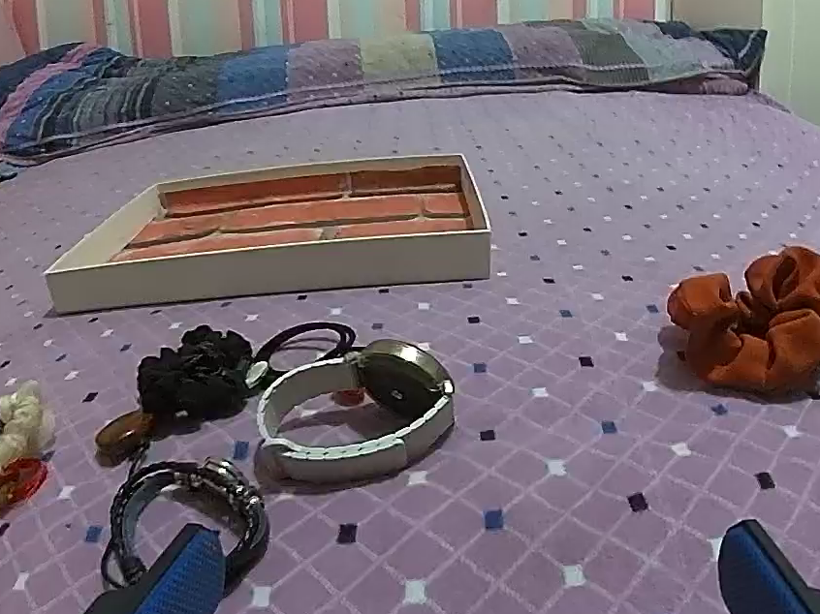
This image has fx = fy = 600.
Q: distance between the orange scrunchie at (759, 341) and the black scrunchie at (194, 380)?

about 26.7 cm

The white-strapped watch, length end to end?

about 7.9 cm

